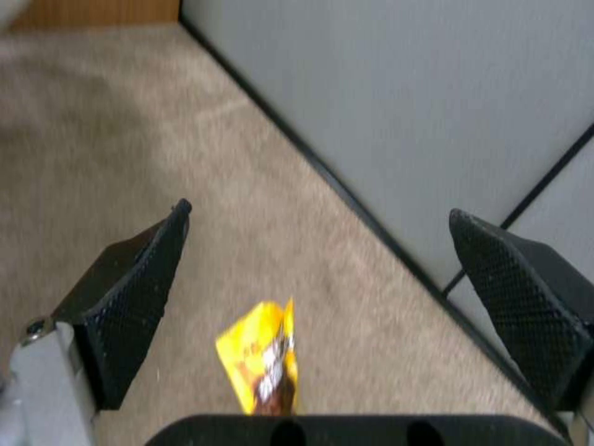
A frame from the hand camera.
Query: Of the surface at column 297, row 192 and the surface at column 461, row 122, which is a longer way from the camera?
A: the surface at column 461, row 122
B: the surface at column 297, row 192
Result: B
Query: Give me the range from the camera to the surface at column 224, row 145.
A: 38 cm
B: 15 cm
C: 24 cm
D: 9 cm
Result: A
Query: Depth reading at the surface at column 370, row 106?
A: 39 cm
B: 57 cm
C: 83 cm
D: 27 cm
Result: A
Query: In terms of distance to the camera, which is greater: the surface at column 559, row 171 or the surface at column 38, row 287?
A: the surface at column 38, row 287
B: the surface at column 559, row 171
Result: B
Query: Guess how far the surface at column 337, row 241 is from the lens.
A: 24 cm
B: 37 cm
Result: B
